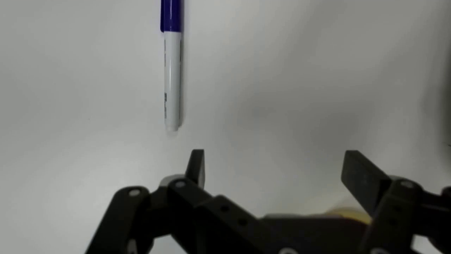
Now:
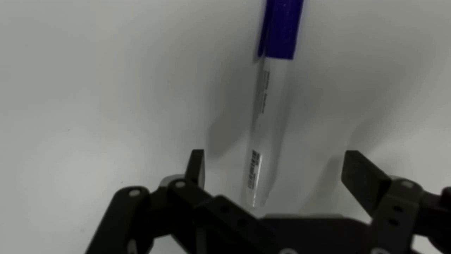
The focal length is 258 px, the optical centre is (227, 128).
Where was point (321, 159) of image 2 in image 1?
[213, 100]
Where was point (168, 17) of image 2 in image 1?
[107, 10]
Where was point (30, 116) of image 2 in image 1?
[31, 75]
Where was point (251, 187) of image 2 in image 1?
[165, 118]
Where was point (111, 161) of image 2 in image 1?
[80, 104]
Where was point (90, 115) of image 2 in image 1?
[66, 74]
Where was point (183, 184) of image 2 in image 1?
on the gripper
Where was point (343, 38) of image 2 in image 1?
[214, 19]
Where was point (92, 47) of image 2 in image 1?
[65, 30]
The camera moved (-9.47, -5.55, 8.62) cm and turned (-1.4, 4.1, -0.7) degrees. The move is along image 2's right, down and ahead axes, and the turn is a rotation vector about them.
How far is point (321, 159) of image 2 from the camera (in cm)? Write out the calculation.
Same point in image 1: (213, 100)
Lens distortion: small
With the camera's turn undone = (213, 100) rotated by (1.4, -4.1, 0.7) degrees = (195, 93)
Disparity in x = 195 − 321 = -126 px
Pixels from centre = 195 − 227 = -32 px
Depth = (focal length × move right − pixels from centre × move ahead) / disparity = (258 × (-9.47) − (-32) × 8.62) / (-126) = (-2443.26 − (-275.84)) / (-126) = -2167.42 / (-126) = 17.2 cm
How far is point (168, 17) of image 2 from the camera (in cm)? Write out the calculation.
Same point in image 1: (107, 10)
Lens distortion: small
With the camera's turn undone = (107, 10) rotated by (1.4, -4.1, 0.7) degrees = (84, -4)
Disparity in x = 84 − 168 = -84 px
Pixels from centre = 84 − 227 = -143 px
Depth = (focal length × move right − pixels from centre × move ahead) / disparity = (258 × (-9.47) − (-143) × 8.62) / (-84) = (-2443.26 − (-1232.66)) / (-84) = -1210.6 / (-84) = 14.4 cm
